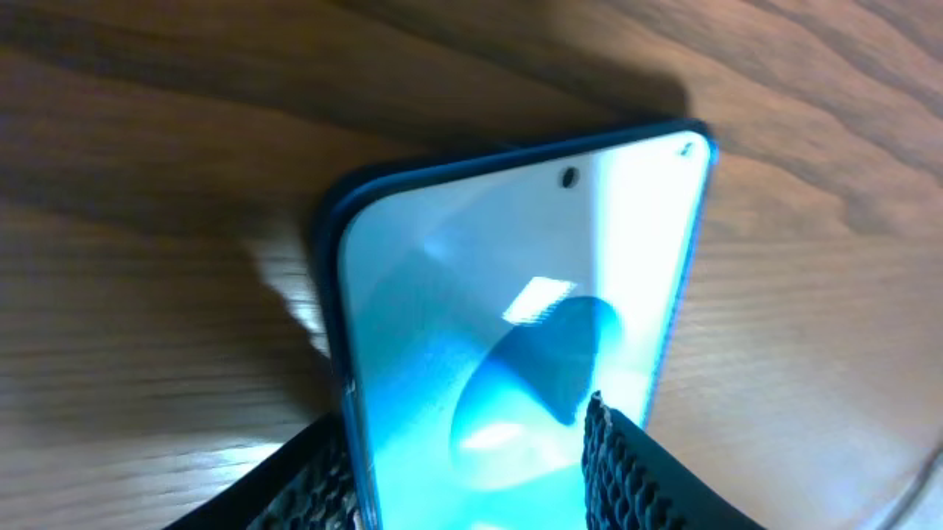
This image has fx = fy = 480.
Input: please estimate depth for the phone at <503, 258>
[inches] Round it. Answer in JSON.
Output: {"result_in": 3}
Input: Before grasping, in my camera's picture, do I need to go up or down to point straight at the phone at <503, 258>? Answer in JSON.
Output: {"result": "up"}
